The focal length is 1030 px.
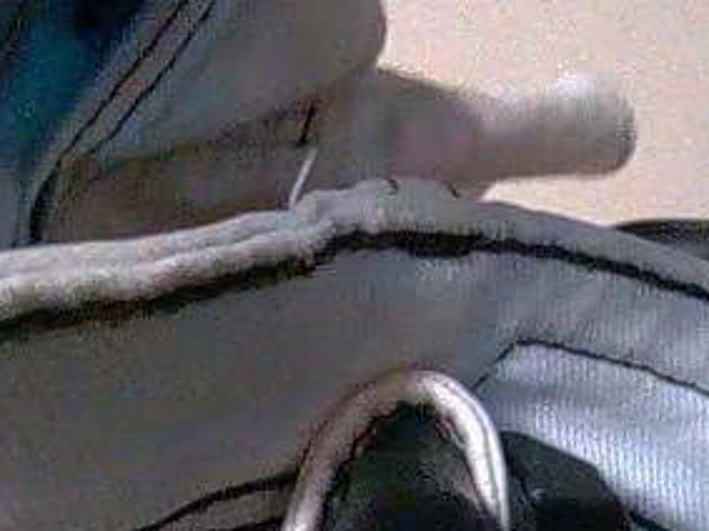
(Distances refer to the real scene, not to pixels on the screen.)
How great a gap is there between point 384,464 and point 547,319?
0.096 feet

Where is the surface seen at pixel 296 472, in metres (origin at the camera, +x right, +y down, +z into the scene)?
(-0.005, 0.019, 0.094)

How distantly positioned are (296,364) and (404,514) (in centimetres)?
2.0

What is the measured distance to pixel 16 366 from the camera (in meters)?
0.07

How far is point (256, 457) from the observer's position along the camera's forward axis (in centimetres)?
9.1

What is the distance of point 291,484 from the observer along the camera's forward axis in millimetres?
94

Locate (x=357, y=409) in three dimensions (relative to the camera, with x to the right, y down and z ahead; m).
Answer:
(0.000, 0.013, 0.094)

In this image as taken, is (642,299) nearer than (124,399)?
No

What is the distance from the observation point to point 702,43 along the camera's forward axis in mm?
742

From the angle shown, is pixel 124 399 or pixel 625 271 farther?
pixel 625 271

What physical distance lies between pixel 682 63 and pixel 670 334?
2.257 ft

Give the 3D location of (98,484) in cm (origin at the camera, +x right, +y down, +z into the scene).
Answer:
(-2.0, 1.7, 8.0)

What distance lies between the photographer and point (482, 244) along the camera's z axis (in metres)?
0.09

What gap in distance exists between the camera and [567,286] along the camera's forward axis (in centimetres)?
10.3

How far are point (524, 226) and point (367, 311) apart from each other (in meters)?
0.02

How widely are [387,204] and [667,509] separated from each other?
0.142 feet

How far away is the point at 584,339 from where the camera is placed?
0.10m

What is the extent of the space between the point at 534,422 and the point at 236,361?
0.04 metres

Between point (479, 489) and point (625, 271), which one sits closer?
point (479, 489)

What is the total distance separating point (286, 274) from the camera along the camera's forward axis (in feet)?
0.28

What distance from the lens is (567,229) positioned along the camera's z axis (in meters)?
0.10
